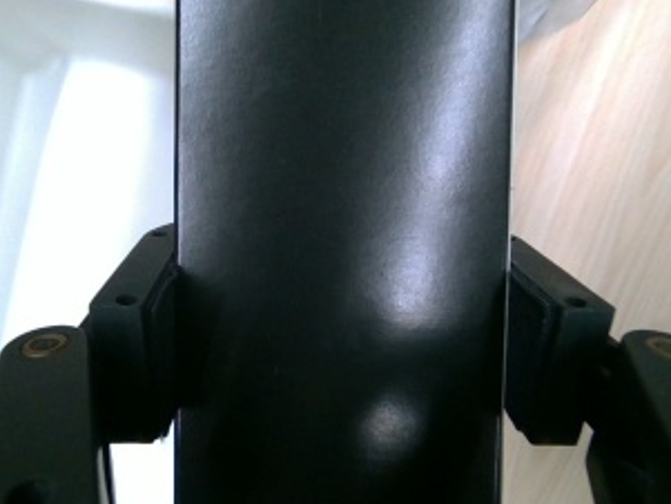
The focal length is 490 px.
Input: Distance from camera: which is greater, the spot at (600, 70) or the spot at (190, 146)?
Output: the spot at (600, 70)
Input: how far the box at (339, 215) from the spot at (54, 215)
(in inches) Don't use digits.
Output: ten inches
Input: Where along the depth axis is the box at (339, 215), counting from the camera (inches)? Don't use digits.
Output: three inches
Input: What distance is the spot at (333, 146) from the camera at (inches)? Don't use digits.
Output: three inches
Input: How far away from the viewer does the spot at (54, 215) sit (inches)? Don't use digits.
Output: eleven inches
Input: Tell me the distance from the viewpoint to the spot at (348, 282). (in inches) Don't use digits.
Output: three inches
